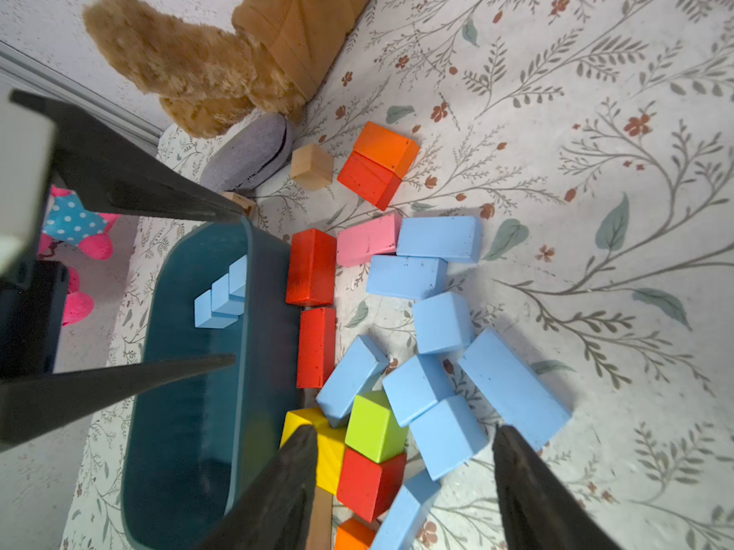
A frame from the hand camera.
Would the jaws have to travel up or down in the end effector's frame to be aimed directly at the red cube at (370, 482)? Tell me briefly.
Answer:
It's down in the gripper's frame.
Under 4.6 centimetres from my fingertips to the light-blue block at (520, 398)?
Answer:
no
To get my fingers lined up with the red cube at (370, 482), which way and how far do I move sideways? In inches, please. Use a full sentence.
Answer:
The lateral offset of the red cube at (370, 482) from the gripper fingertips is 0.9 inches to the left.
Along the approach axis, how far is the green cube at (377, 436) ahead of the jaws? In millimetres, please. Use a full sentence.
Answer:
The forward distance from the fingertips along the tool axis to the green cube at (377, 436) is 66 millimetres.
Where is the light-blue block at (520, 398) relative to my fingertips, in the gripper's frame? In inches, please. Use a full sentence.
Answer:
You'd move 2.5 inches to the right, 1.9 inches down and 2.4 inches forward.
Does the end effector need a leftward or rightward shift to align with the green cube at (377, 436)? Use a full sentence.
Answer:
Measured against the claw, the green cube at (377, 436) lies left.
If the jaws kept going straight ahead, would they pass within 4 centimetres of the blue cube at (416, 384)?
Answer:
no
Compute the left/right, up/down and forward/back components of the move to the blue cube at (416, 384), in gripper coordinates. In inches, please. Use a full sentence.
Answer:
It's 0.2 inches to the right, 2.1 inches down and 3.0 inches forward in the gripper's frame.
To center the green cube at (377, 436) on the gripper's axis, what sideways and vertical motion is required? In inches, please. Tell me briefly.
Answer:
Shift 0.8 inches to the left and 3.4 inches down.
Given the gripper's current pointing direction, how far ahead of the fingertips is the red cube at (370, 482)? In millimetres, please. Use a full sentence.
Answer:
Only counting the approach direction, the red cube at (370, 482) is forward of the fingertip plane by 52 millimetres.
